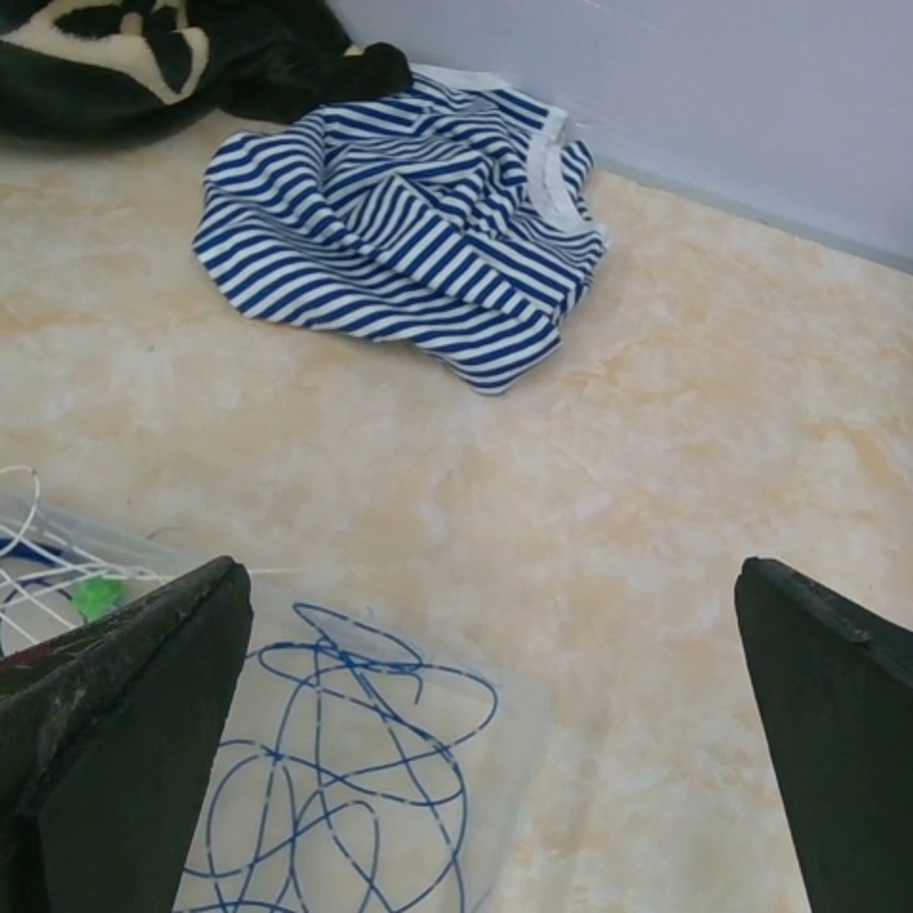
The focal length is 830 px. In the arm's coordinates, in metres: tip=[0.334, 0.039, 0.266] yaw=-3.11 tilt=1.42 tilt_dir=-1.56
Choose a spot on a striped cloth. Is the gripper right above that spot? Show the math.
Striped cloth: at (400, 229)
Where the gripper would land: (399, 797)
Error right in the image ≈ -0.026 m
Error up in the image ≈ 0.282 m
Image right, in the arm's axes = (cos(yaw), sin(yaw)) = (cos(-3.11), sin(-3.11)) = (-1.000, -0.032)
Image up, in the arm's axes = (-sin(yaw), cos(yaw)) = (0.032, -1.000)
Move = error right × image right + error up × image up = -0.026 × (-1.000, -0.032) + 0.282 × (0.032, -1.000) = (0.035, -0.281) m
Target = tip + move = (0.334, 0.039) + (0.035, -0.281) = (0.369, -0.242) m
Length of the move = √(0.035² + (-0.281)²) = 0.283 m
Lined up (within 0.02 m)? 0.283 ≥ 0.02, so no
